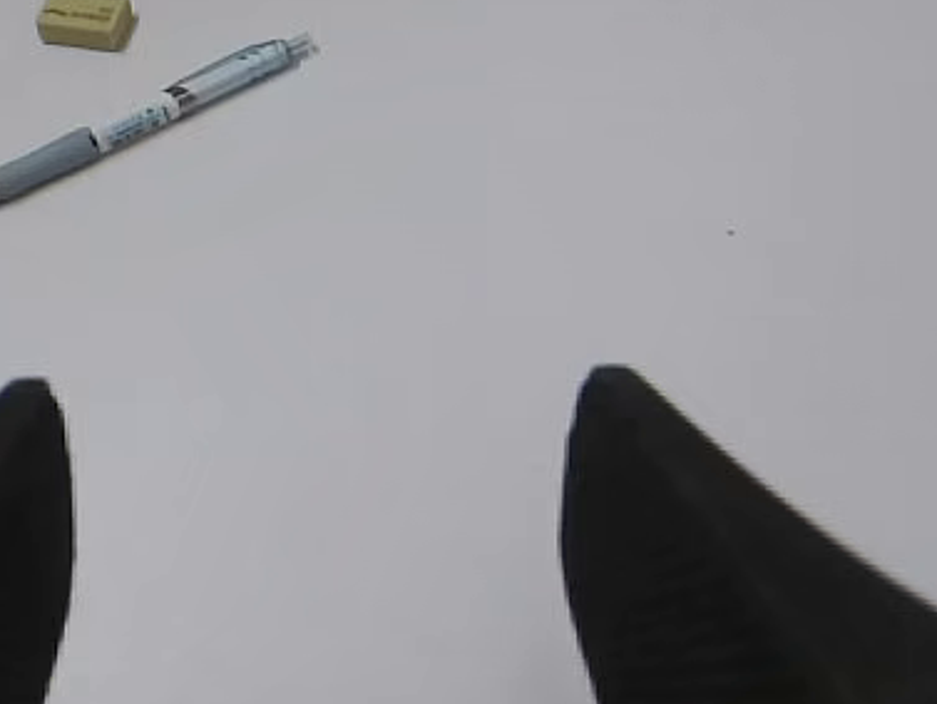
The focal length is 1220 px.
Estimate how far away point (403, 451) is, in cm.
35.9
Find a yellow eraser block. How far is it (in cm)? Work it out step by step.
Pixel: (93, 21)
Edges: (41, 13), (132, 24)
Apparent size = sqrt((132 - 41)^2 + (24 - 13)^2) = 92 px
True size: about 3.5 cm
Depth = focal length * true size / apparent size = 1220 * 3.5 / 92 = 46.4 cm
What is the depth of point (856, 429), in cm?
35.6
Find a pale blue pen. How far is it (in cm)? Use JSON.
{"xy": [242, 70], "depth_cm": 44.7}
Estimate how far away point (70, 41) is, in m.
0.466
